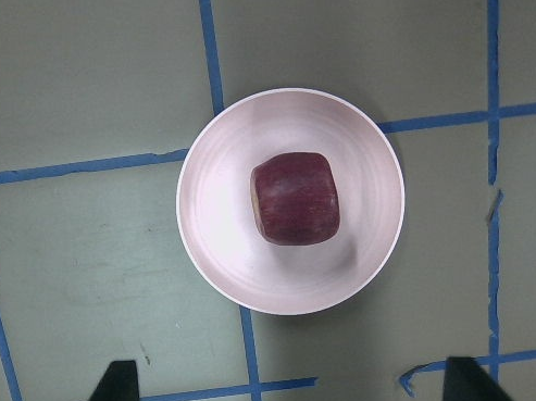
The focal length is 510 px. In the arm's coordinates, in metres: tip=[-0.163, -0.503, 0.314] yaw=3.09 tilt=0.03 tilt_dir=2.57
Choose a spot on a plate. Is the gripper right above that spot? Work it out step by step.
Plate: at (213, 251)
Spot straight below the gripper: (267, 232)
Offset right in the image ≈ -0.046 m
Offset up in the image ≈ -0.029 m
Image right, in the arm's axes = (cos(yaw), sin(yaw)) = (cos(3.09), sin(3.09)) = (-0.999, 0.052)
Image up, in the arm's axes = (-sin(yaw), cos(yaw)) = (-0.052, -0.999)
Move = offset right * image right + offset up * image up = -0.046 * (-0.999, 0.052) + (-0.029) * (-0.052, -0.999) = (0.047, 0.027) m
Target = tip + move = (-0.163, -0.503) + (0.047, 0.027) = (-0.116, -0.476) m
Length of the move = sqrt(0.047^2 + 0.027^2) = 0.054 m
Lined up (within 0.02 m)? 0.054 >= 0.02, so no
